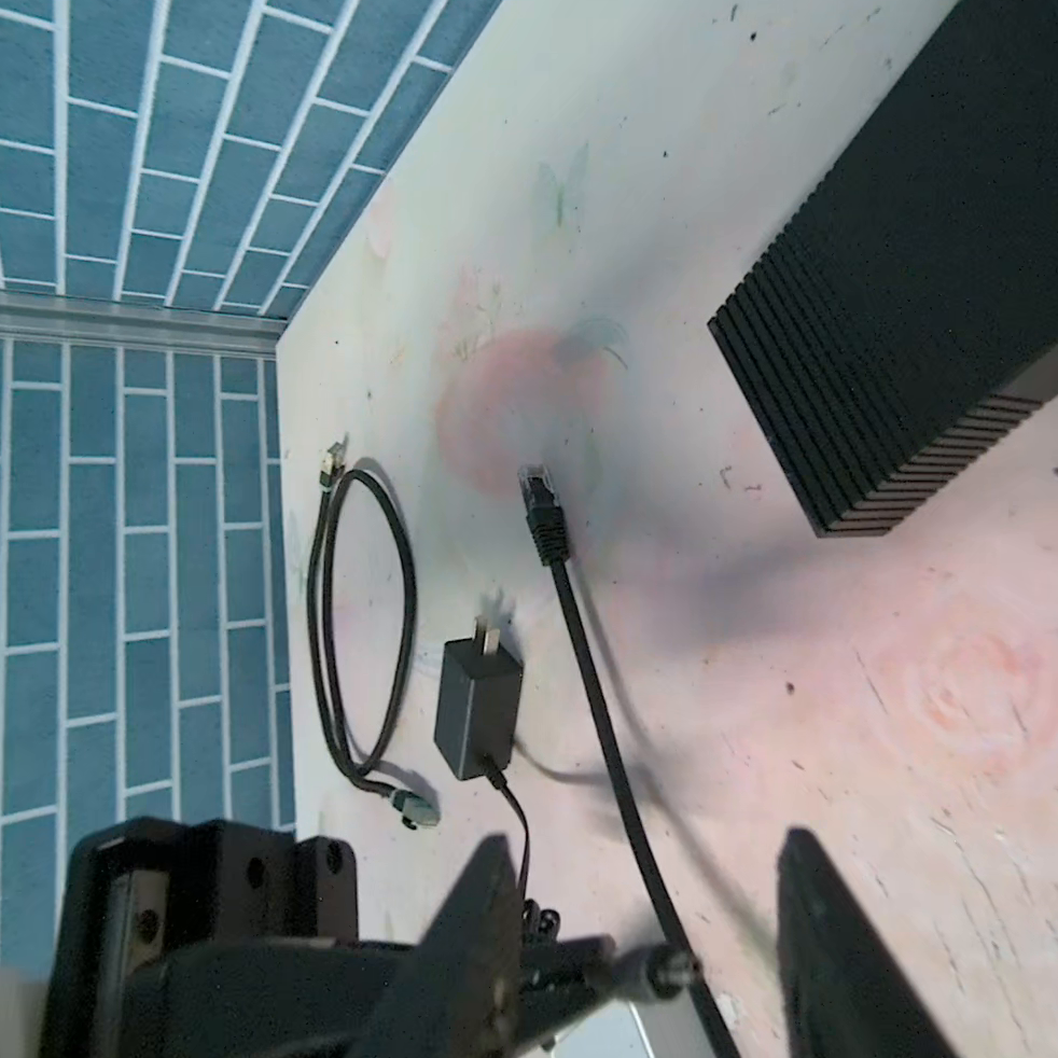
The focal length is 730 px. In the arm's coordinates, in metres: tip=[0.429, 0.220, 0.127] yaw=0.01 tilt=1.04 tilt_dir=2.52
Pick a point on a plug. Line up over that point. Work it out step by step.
Plug: pixel (656, 969)
Where the gripper would land: (1038, 720)
Error right in the picture: about -0.025 m
Error up in the picture: about -0.032 m
Picture right, in the arm's axes = (cos(yaw), sin(yaw)) = (cos(0.01), sin(0.01)) = (1.000, 0.010)
Picture up, in the arm's axes = (-sin(yaw), cos(yaw)) = (-0.010, 1.000)
Move = error right * picture right + error up * picture up = -0.025 * (1.000, 0.010) + (-0.032) * (-0.010, 1.000) = (-0.025, -0.032) m
Goal = tip + move = (0.429, 0.220) + (-0.025, -0.032) = (0.404, 0.188) m
Length of the move = sqrt((-0.025)^2 + (-0.032)^2) = 0.041 m
Lined up already (within 0.02 m)? 0.041 >= 0.02, so no
